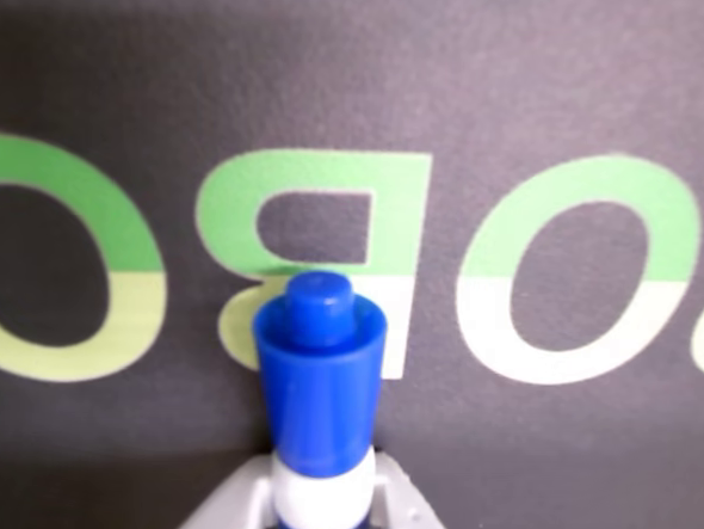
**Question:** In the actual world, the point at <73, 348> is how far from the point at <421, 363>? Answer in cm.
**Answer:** 5.8 cm

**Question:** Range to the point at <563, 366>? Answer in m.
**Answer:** 0.075 m

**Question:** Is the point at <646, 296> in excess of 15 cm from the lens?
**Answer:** no

